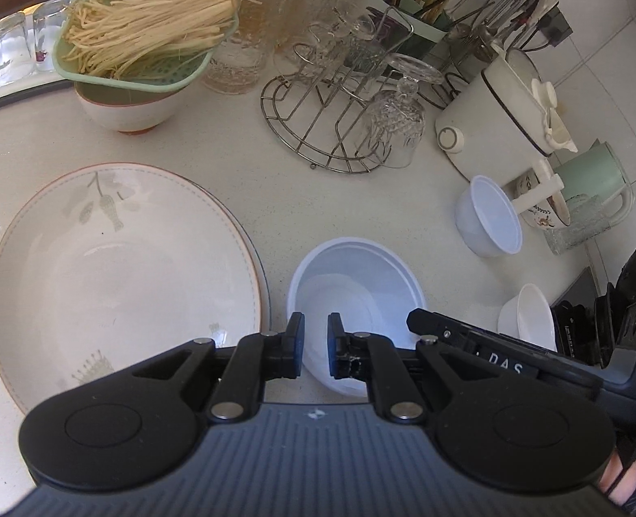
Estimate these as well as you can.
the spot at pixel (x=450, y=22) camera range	35.3 centimeters
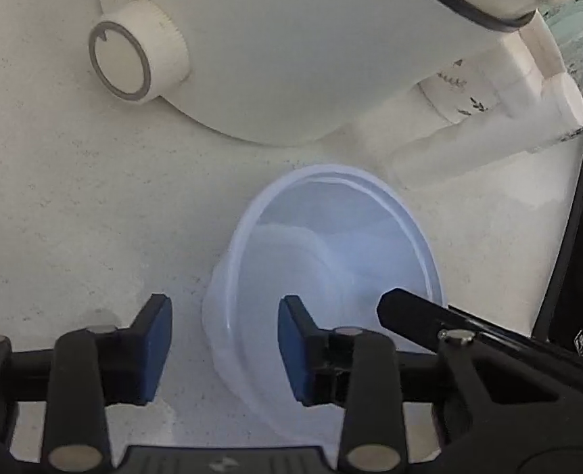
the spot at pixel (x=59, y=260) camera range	17.8 centimeters
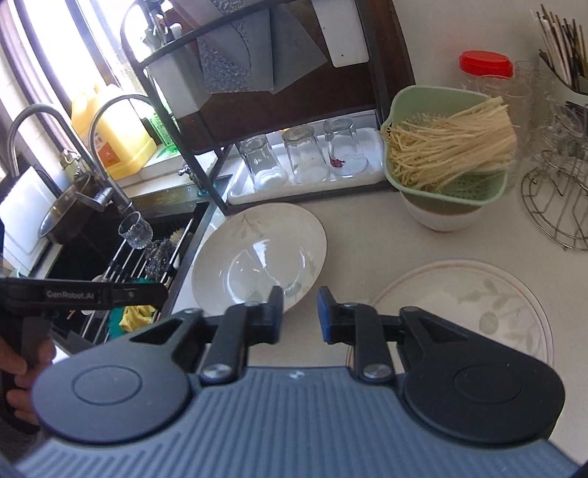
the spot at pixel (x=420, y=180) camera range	26.9 centimeters
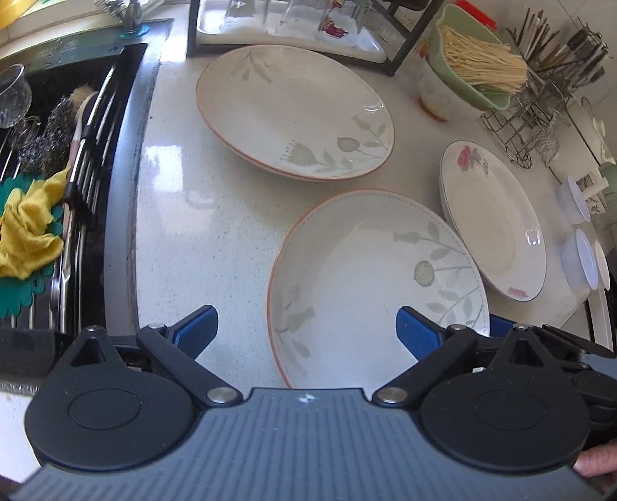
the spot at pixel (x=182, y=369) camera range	6.8 centimeters
